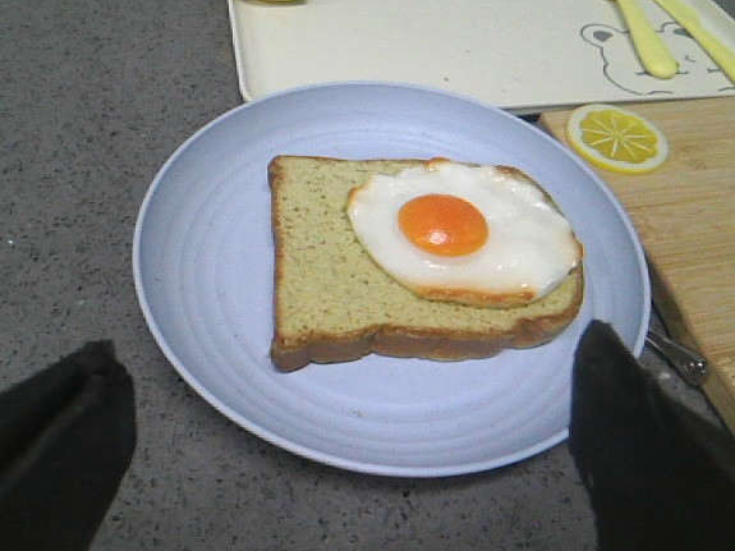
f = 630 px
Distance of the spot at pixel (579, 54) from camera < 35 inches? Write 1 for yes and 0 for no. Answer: 1
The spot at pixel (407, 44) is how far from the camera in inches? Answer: roughly 17.1 inches
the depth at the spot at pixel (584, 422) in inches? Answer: roughly 4.0 inches
